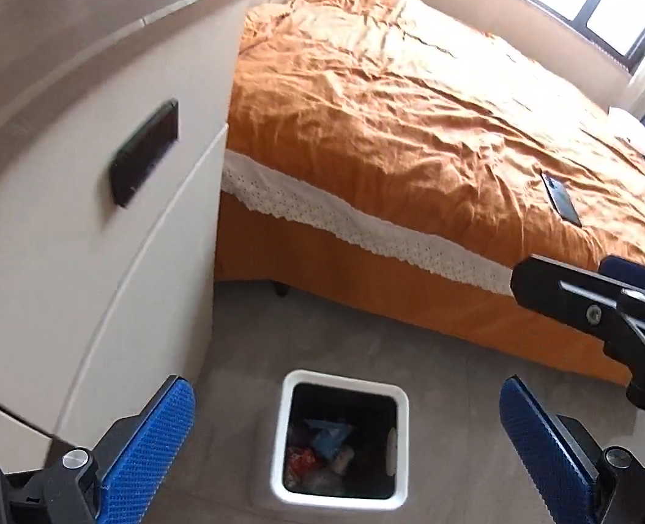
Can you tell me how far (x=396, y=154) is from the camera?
0.608 metres

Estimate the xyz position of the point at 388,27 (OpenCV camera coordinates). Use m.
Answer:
(0.207, -0.785, 1.071)

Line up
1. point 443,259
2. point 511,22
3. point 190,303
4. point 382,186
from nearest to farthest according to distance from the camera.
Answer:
1. point 190,303
2. point 382,186
3. point 443,259
4. point 511,22

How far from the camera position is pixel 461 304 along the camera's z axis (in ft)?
2.505

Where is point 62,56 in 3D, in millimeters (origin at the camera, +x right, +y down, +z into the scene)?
(-85, -68, 88)

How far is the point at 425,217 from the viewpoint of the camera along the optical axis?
61.4cm

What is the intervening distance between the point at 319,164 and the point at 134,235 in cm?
39.0

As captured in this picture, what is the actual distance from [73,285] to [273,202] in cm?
47.3

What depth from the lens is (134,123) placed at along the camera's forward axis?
0.177 meters

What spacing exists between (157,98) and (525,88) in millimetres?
1436

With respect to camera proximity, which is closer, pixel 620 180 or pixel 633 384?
pixel 633 384

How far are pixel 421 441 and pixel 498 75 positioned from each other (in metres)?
1.240

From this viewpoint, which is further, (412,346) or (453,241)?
(412,346)

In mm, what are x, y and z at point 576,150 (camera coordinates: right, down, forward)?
(792, -365, 955)

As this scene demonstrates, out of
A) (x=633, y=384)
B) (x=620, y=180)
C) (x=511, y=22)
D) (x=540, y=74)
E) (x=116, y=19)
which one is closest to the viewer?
(x=633, y=384)

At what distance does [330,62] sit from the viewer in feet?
2.408

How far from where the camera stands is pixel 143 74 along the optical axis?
16.1cm

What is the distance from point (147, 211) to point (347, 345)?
0.765 metres

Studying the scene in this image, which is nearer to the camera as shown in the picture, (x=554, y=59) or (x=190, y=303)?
(x=190, y=303)

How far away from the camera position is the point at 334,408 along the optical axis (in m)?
0.644

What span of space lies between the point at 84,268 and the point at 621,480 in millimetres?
230

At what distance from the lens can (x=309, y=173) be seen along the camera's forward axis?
1.923 feet

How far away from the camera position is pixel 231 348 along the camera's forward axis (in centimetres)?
85.2
